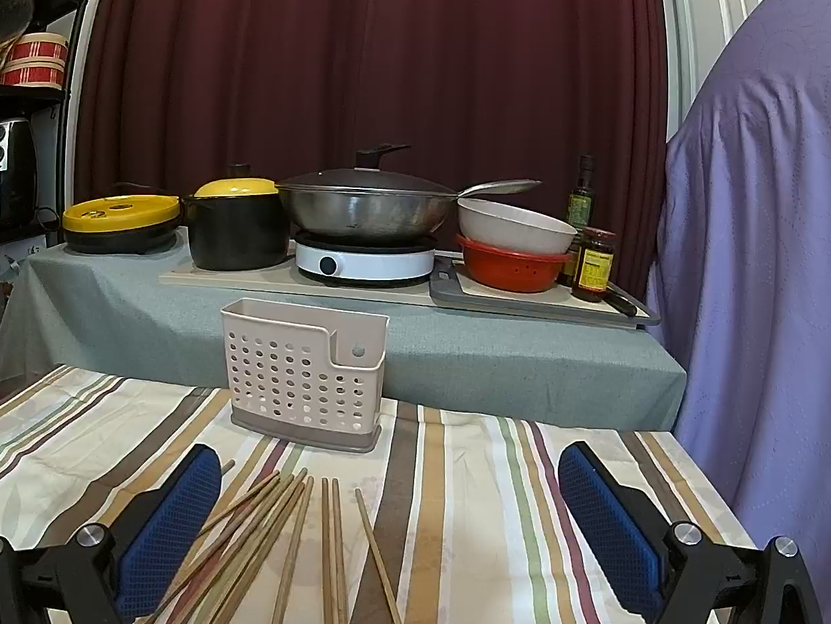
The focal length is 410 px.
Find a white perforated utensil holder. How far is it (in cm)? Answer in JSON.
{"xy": [303, 367], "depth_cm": 42.7}
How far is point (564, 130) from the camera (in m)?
0.91
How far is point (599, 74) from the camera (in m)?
0.80
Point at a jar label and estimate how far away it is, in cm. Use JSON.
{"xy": [595, 268], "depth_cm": 65.5}
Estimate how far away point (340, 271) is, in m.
0.63
